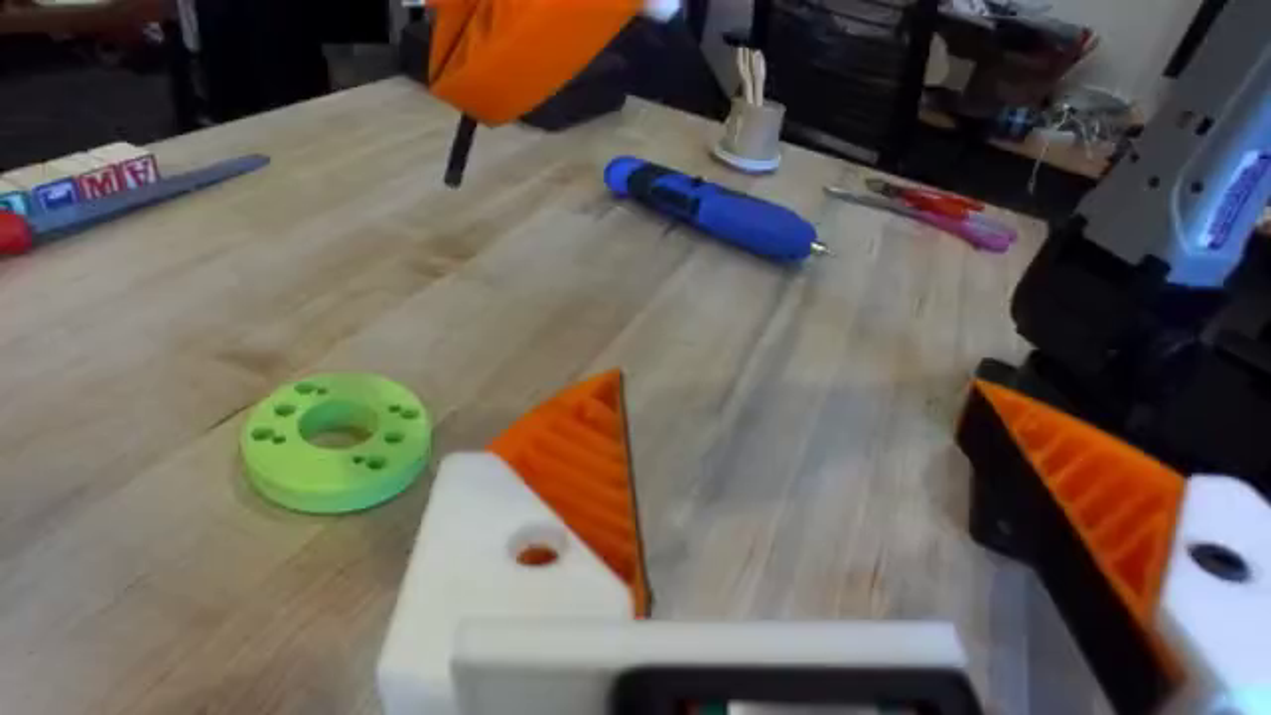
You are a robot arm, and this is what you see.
What's the physical length of the screwdriver at 729,215? No need to be exact. around 219 millimeters
Depth reading at the screwdriver at 729,215? No need to be exact. It's about 630 millimeters away.
I'm about to grab the screwdriver at 729,215. How wide is it? No need to be exact. It measures about 42 millimeters.
